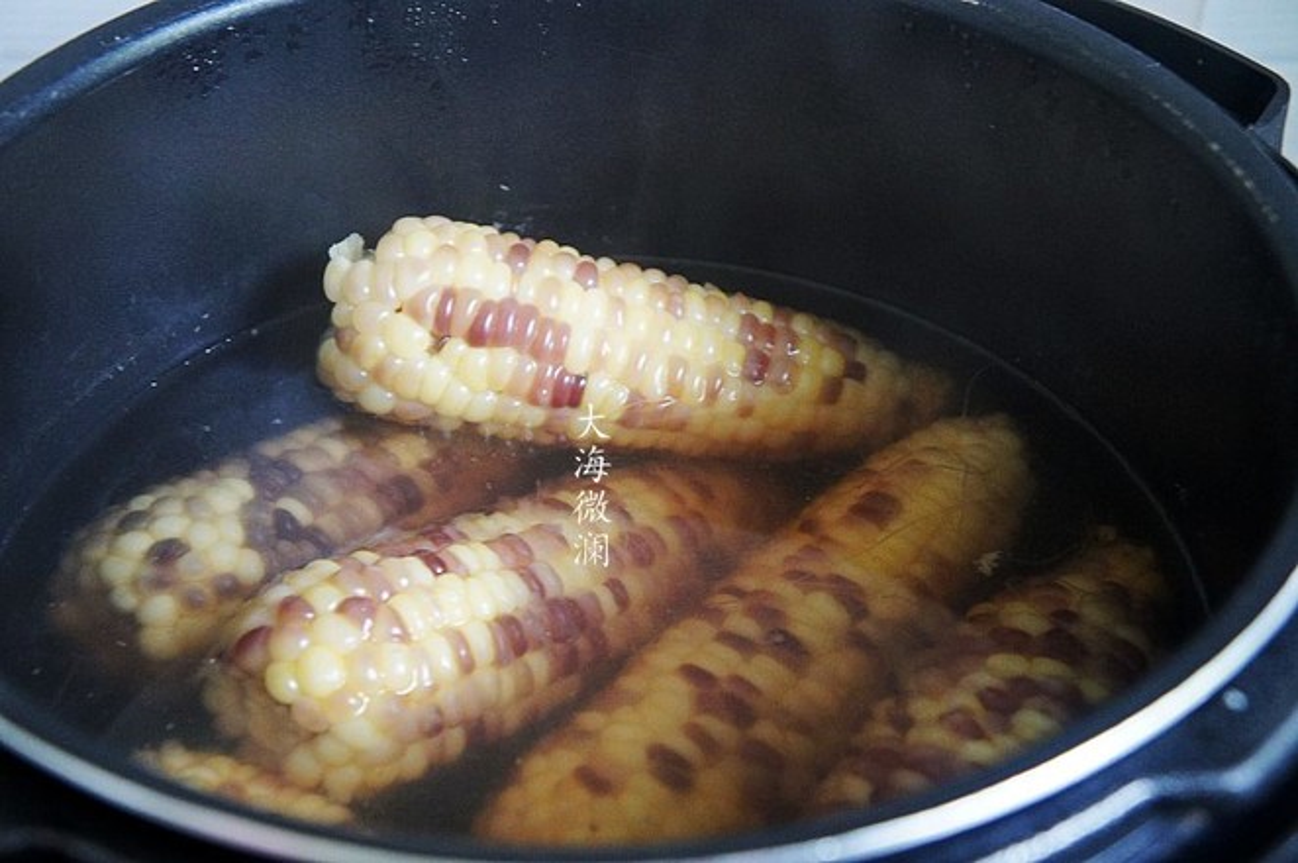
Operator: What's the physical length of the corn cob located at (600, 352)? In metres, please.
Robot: approximately 0.145 m
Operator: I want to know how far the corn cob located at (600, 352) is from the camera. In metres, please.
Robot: approximately 0.499 m
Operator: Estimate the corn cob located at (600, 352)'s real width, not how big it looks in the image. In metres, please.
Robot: approximately 0.041 m
